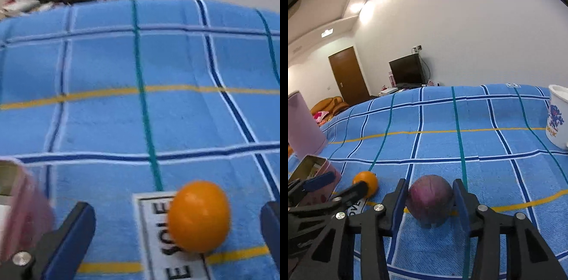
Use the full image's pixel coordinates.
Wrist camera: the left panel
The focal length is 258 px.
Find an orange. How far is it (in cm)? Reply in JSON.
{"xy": [200, 215], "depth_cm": 12.4}
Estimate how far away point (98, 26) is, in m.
0.26
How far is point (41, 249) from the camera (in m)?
0.07
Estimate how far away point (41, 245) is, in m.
0.08
